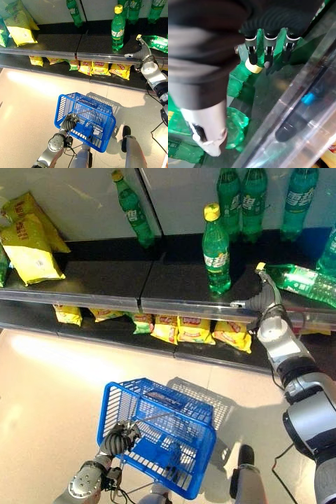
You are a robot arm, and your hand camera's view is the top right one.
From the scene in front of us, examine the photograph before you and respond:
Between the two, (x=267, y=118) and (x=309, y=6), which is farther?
(x=267, y=118)

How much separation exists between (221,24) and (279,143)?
9.1 centimetres

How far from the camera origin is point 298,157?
0.243 ft

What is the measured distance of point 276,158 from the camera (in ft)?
0.280

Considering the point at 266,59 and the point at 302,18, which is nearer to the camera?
the point at 302,18

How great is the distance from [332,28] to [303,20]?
0.029 m

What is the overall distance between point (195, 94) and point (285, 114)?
0.238 feet

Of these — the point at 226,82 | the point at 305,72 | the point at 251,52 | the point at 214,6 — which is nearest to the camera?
the point at 214,6

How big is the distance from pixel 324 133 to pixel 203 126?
0.077m

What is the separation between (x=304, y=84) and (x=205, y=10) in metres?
0.081

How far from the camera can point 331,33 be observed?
88 millimetres

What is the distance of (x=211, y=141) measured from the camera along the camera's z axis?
7.7 cm

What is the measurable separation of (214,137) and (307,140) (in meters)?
0.064

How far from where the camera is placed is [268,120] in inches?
3.95

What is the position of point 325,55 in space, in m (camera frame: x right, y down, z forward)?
(0.057, -0.022, 0.087)

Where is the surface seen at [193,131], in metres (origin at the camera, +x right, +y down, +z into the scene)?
(-0.038, 0.031, 0.071)

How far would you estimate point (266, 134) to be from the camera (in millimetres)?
101

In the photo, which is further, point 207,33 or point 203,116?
point 203,116

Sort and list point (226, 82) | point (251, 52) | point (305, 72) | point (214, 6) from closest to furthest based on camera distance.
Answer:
point (214, 6) < point (226, 82) < point (305, 72) < point (251, 52)

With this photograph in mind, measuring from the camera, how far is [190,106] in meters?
0.060

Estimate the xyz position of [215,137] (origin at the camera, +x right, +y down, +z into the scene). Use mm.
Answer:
(-26, 38, 77)

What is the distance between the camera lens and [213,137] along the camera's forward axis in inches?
2.99

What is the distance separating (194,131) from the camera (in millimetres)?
71
